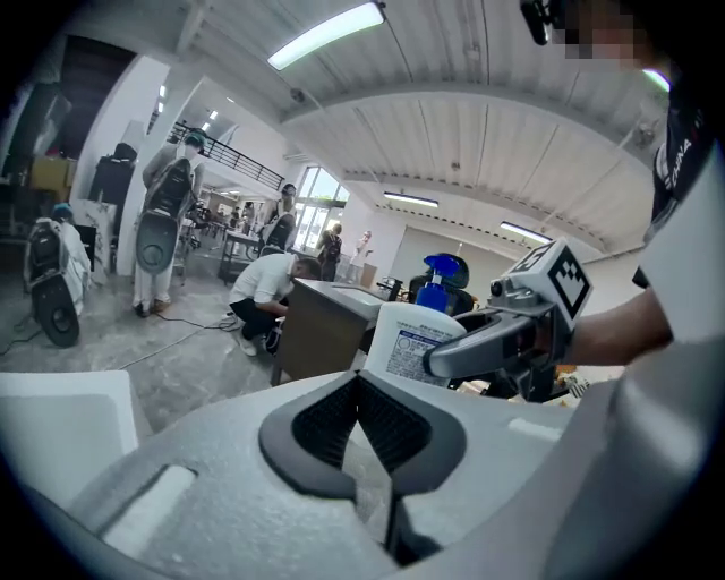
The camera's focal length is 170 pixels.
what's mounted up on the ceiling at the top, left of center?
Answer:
a long light fixture
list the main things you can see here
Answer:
Gripper jaws up close, a second gripper with a black-and-white marker block, a white bottle with a blue top, a desk, several people, some wearing backpack-like gear, and ceiling lights.
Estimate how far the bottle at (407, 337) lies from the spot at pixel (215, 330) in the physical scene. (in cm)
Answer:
177.3
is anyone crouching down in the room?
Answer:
Yes, a person in a white shirt is crouching beside the desk.
